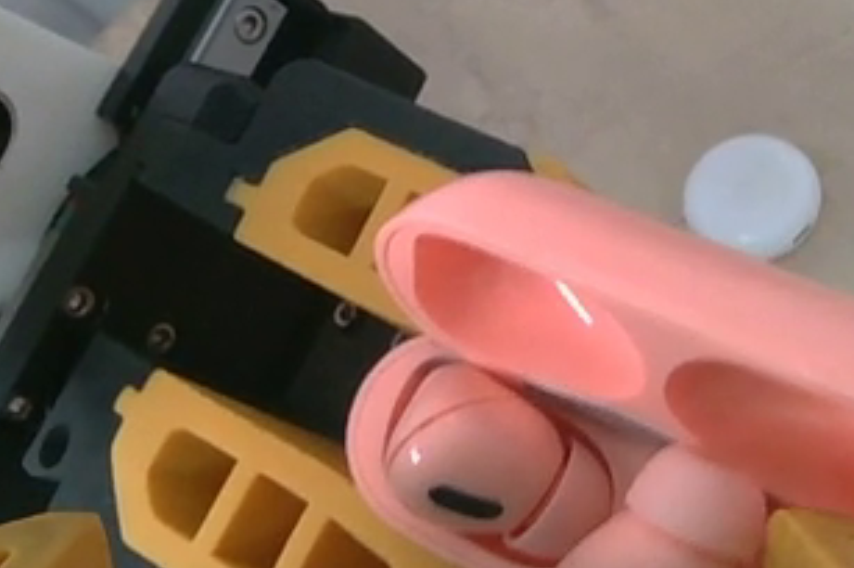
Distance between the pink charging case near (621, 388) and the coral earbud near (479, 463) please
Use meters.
0.015 m
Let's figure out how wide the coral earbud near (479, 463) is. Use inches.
0.5 in
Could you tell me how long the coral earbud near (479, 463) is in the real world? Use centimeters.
2.1 cm
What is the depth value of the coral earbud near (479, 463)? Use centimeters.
10.3 cm
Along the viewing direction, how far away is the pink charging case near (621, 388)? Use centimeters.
10.2 cm
